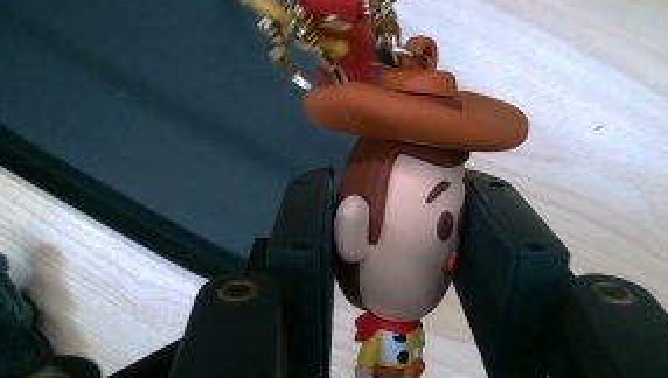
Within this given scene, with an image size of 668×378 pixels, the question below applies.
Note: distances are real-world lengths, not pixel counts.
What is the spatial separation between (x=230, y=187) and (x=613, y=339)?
23.2cm

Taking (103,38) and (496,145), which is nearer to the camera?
(496,145)

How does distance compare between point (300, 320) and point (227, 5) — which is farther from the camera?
point (227, 5)

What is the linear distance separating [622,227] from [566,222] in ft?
0.094

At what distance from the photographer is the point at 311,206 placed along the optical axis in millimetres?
90

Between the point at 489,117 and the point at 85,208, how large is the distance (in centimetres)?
25.5

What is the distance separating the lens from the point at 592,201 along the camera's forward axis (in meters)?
0.258

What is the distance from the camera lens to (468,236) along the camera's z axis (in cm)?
9.5

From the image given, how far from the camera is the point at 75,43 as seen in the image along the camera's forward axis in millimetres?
282

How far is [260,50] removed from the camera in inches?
10.72

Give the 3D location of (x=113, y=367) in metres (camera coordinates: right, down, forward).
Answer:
(-0.120, 0.098, 0.280)

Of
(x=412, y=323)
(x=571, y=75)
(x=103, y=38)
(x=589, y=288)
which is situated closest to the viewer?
(x=589, y=288)

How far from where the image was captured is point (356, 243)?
90 mm

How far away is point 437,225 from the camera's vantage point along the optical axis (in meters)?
0.090

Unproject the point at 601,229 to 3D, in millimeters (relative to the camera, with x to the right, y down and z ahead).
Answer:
(139, 21, 257)

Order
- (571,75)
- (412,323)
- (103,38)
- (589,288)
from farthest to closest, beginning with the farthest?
(103,38) > (571,75) > (412,323) > (589,288)

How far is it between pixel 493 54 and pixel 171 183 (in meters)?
0.184

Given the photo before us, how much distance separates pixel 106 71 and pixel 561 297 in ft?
0.891

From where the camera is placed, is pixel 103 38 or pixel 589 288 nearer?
pixel 589 288

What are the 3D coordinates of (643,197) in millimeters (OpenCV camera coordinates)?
(160, 4, 255)

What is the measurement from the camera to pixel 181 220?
0.905 ft

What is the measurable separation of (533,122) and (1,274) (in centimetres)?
28.2

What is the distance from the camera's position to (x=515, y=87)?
0.262m
